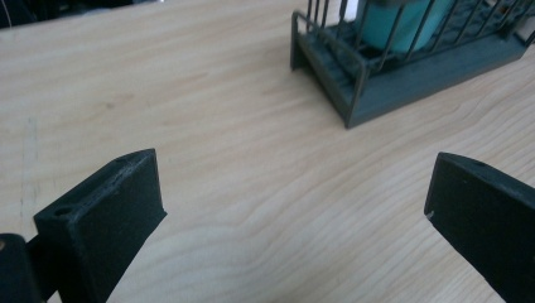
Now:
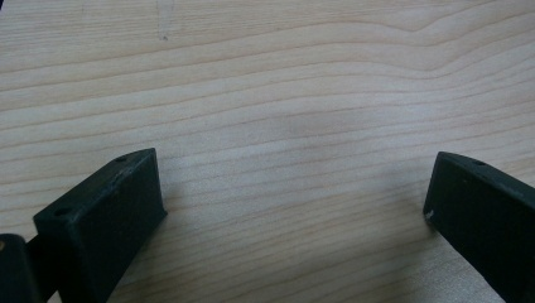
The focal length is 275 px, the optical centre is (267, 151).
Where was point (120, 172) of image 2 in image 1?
on the gripper
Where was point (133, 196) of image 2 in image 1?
on the gripper
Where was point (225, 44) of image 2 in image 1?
hidden
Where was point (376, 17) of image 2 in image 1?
[211, 216]
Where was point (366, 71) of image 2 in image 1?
[202, 276]
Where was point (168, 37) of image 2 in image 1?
hidden
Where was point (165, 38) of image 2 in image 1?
hidden
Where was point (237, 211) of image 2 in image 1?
out of view
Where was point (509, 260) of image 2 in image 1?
on the gripper
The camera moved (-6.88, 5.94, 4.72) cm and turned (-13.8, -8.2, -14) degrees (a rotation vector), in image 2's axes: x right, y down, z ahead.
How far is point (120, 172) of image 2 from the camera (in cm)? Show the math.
Same point in image 1: it moves with the camera, so can't triangulate
Depth by eye: about 6.8 cm
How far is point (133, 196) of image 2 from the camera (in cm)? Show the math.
Same point in image 1: it moves with the camera, so can't triangulate
Depth by eye: about 7.0 cm
